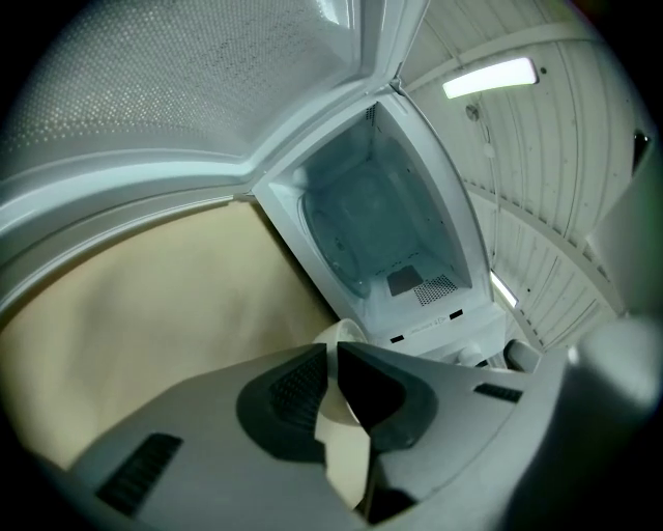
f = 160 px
Of the surface at (432,169) and the surface at (373,329), the one nearer the lens is the surface at (432,169).
In camera coordinates, the surface at (233,177) has a depth of 14.4 centimeters.
The distance from the camera to the surface at (266,178) is 19.2 centimeters.
Seen from the camera, of the surface at (313,159) and the surface at (358,126) the further one is the surface at (313,159).
The distance from the camera to the surface at (244,276) is 16.3 centimeters.
The distance from the surface at (233,177) to the surface at (266,178) is 5.6 centimeters.
